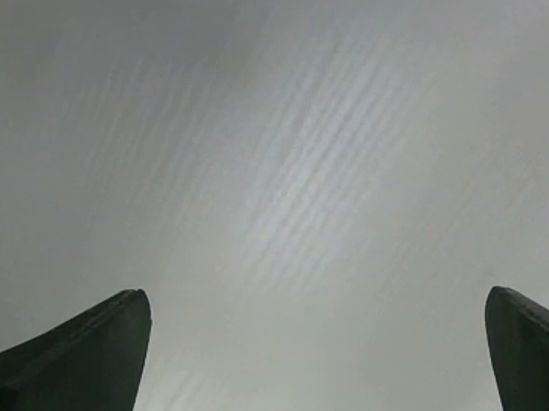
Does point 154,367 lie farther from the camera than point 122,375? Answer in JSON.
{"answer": true}
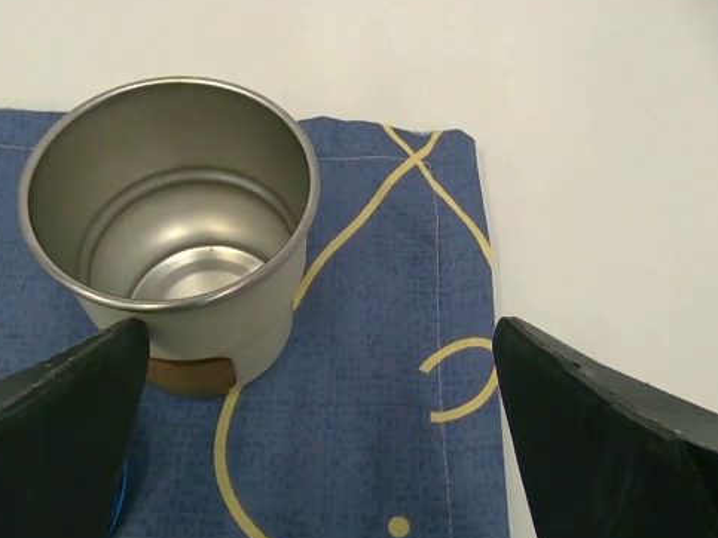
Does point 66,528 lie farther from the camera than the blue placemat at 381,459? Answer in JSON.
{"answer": false}
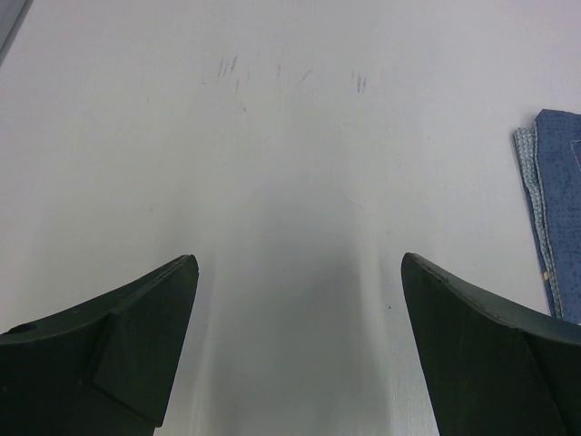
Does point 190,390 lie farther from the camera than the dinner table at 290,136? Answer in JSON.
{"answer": false}
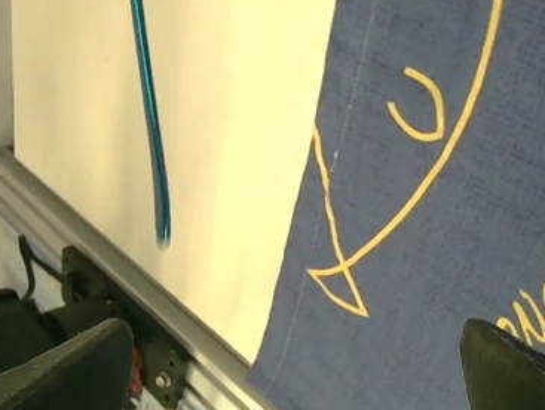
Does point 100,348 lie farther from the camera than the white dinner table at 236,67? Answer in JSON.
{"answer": false}
